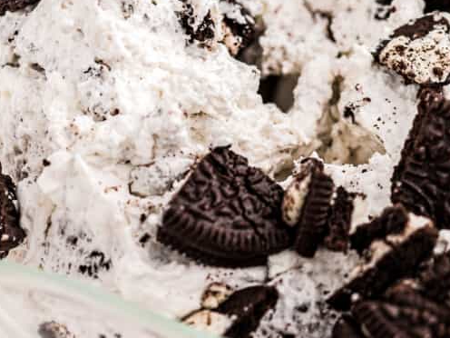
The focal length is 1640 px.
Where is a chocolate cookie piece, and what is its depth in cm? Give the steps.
Location: (225, 213)
Edge pixels: (164, 210), (280, 217)
Apparent size = √((280 − 164)² + (217 − 210)²) = 116 px
Real size ≈ 2.4 cm
Depth = focal length × real size / apparent size = 1640 × 2.4 / 116 = 33.9 cm
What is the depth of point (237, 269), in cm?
34.3
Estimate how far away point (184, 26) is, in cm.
37.3
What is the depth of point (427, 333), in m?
0.313
